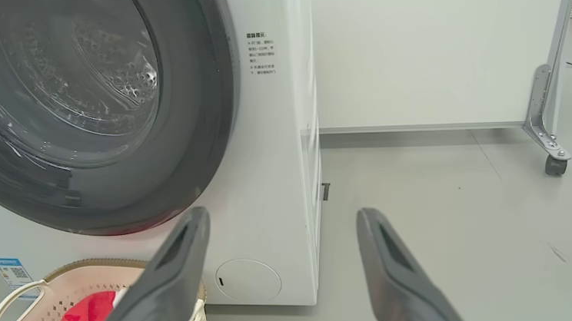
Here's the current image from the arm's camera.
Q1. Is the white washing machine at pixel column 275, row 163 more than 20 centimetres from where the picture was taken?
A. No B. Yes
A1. B.

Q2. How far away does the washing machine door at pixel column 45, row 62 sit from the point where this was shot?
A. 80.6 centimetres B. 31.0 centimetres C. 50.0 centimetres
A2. C.

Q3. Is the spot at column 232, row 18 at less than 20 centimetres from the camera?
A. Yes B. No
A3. B.

